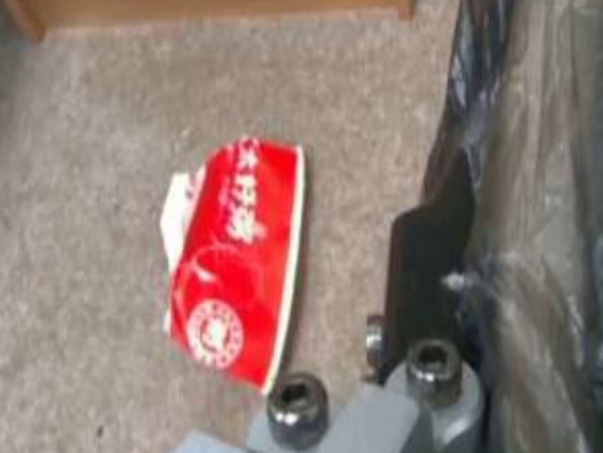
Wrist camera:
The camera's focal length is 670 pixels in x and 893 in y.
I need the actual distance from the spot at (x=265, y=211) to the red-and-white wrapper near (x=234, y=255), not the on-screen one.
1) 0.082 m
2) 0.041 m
2
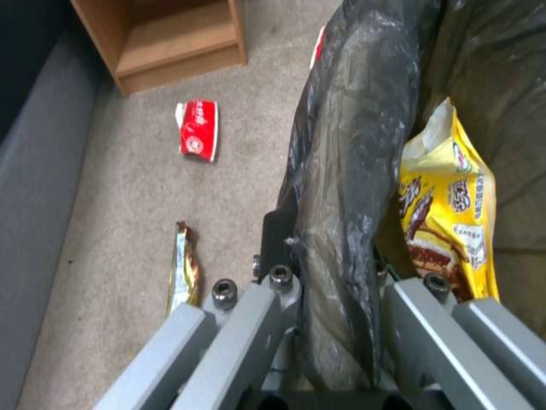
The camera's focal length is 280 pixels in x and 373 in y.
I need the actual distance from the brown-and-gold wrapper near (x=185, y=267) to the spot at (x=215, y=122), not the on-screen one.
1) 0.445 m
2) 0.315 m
2
